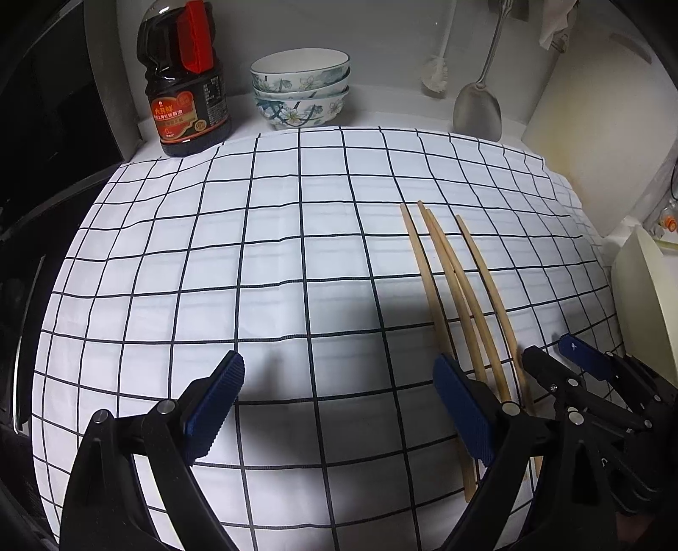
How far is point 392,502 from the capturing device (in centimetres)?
10.5

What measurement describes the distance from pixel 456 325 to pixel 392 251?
7.3 cm

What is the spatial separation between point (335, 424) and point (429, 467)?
6.3 centimetres

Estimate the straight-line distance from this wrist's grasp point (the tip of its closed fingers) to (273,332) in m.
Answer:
0.047

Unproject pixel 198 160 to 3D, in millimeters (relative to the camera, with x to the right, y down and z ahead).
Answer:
(-156, -137, 237)

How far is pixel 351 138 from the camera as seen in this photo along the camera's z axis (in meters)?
0.253

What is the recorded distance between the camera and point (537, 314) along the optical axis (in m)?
0.177

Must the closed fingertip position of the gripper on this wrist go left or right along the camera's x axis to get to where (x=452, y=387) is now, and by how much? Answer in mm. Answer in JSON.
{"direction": "right", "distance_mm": 45}

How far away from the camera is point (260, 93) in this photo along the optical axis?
0.222 metres

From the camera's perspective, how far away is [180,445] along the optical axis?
56 mm

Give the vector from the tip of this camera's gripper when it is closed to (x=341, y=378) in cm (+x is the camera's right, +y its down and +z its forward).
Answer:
(0.2, 2.1, 1.4)

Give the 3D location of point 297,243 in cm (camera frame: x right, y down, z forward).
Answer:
(-3.1, -2.9, 19.1)

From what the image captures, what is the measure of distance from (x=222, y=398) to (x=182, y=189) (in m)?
0.218

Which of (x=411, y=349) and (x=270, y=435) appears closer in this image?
(x=270, y=435)

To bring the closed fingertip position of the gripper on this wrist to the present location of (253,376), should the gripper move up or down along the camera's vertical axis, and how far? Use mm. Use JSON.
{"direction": "down", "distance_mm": 20}

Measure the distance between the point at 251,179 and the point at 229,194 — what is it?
0.026 metres

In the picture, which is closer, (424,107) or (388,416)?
(388,416)

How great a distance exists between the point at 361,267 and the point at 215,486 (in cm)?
17.5

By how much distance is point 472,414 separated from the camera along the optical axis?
7.1 centimetres

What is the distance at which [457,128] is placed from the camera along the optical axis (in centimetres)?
29.9

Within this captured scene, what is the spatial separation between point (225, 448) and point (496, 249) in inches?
10.37

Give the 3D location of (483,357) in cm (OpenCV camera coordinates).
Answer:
(10.1, 5.1, 15.6)

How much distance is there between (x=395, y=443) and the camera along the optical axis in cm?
12.6

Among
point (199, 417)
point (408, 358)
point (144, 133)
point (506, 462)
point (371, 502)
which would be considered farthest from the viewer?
point (144, 133)

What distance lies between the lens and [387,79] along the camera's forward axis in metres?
0.304

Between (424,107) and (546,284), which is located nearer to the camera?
(546,284)

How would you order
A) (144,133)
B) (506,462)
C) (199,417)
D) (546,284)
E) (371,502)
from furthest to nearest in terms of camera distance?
(144,133) > (546,284) > (371,502) > (199,417) > (506,462)
